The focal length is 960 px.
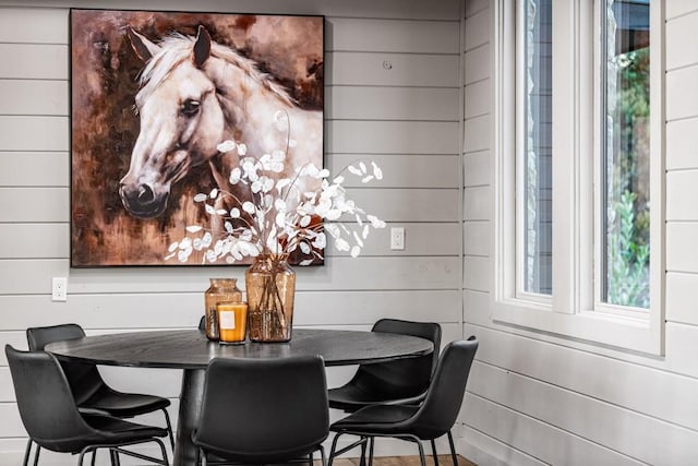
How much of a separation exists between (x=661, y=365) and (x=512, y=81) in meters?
1.72

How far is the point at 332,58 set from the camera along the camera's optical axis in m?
4.82

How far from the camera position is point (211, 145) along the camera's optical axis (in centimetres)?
467

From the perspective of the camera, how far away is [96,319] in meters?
4.64

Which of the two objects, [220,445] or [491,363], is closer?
[220,445]

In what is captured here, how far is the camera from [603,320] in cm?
352

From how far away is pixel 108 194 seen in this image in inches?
181

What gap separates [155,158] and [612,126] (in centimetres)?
218

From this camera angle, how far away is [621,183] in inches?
140

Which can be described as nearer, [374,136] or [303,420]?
[303,420]

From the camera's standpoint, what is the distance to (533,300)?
4.23m

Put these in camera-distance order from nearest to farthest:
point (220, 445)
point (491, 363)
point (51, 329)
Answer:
point (220, 445), point (51, 329), point (491, 363)

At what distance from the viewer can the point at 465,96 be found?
16.0 feet

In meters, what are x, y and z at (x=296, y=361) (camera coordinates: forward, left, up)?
(2.85, 0.16, -0.38)

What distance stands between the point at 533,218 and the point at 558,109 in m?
0.62

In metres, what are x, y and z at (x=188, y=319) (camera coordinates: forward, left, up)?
(4.70, 0.79, -0.42)

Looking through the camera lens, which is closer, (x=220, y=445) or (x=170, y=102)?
(x=220, y=445)

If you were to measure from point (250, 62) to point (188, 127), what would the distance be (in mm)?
439

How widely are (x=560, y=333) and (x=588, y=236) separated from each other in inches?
16.4

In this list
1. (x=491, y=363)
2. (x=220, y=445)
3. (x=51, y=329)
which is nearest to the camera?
(x=220, y=445)

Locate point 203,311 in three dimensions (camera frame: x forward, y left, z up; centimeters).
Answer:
(471, 71, -38)

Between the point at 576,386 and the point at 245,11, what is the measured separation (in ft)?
7.89

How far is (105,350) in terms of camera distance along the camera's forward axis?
3211mm
